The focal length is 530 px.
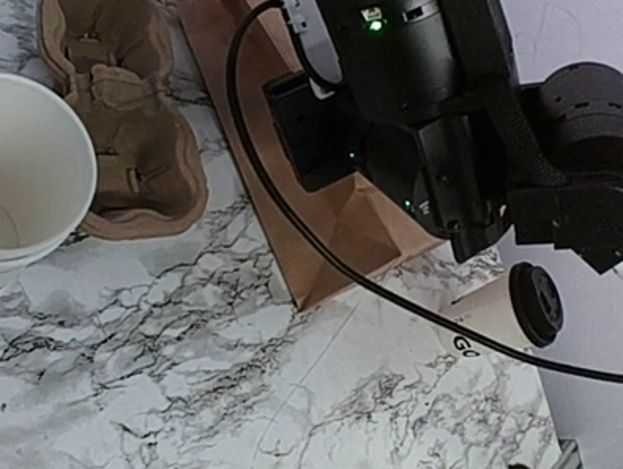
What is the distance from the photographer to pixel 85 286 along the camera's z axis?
32.8cm

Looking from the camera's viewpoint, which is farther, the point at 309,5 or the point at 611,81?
the point at 309,5

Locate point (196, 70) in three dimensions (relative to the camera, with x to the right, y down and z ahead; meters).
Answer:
(-0.106, -0.153, 0.471)

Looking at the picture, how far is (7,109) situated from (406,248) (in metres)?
0.250

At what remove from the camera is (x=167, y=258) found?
37.9 cm

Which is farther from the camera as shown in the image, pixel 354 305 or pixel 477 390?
pixel 477 390

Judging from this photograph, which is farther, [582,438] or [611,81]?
[582,438]

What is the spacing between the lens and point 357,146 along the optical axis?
0.278 m

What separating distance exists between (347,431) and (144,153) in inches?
10.94

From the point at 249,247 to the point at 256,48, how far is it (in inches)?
6.55

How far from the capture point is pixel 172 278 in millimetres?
375

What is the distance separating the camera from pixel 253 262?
1.413 feet

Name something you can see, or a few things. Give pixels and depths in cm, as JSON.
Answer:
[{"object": "black lid", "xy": [535, 305], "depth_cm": 48.8}]

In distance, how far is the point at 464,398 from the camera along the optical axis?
1.823 ft

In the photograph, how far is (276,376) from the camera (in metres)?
0.404

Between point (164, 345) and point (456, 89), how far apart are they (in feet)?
0.841

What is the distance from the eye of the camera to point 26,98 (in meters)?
0.219

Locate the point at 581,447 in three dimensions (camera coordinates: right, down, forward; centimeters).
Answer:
(42.2, 32.6, 71.2)
